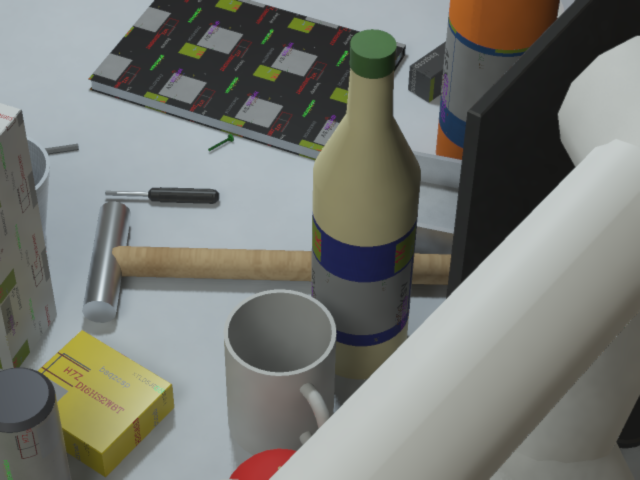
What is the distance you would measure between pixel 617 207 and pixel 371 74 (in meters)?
0.327

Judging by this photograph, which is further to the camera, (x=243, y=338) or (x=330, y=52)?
(x=330, y=52)

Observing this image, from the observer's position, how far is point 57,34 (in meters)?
1.457

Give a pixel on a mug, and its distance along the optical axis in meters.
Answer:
(279, 346), 1.143 meters

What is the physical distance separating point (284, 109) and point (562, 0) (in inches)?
12.91

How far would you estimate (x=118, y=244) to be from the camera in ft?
4.055

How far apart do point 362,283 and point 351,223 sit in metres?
0.061

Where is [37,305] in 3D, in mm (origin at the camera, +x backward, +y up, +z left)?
(-1173, -51, 218)

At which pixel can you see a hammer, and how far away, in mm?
(199, 264), 1224 mm

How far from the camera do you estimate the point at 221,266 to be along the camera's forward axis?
1.225 metres

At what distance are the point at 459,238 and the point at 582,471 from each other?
5.82 inches

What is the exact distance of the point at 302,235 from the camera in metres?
1.278

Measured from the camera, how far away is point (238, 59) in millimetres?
1414

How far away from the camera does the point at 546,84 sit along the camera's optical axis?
830 millimetres

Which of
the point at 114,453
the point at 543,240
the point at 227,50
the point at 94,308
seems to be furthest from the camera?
the point at 227,50

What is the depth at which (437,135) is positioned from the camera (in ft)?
4.376

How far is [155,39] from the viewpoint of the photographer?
143.3 centimetres

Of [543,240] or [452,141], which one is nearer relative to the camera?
[543,240]

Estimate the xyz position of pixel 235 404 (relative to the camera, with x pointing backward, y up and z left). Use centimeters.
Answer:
(-109.6, -11.9, 6.1)
